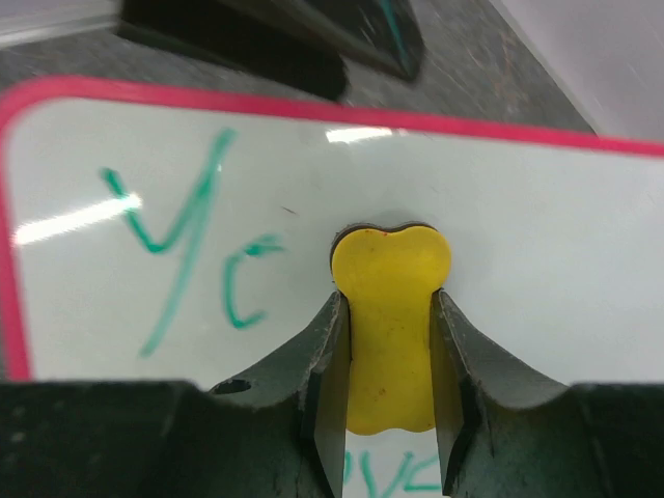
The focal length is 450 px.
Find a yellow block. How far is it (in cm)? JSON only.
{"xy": [391, 265], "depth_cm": 13.7}
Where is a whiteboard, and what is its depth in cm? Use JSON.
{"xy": [645, 253], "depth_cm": 19.1}
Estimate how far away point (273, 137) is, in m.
0.141
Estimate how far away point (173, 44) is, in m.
0.143
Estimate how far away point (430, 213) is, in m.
0.164
